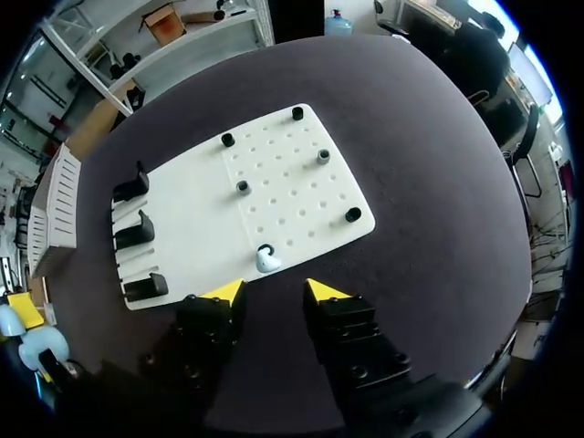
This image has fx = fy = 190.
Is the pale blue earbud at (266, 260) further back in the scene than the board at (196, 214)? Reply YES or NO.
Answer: NO.
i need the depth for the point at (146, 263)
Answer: Roughly 0.17 m.
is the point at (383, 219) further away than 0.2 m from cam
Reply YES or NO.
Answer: NO.
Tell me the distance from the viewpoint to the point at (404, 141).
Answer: Roughly 0.18 m.
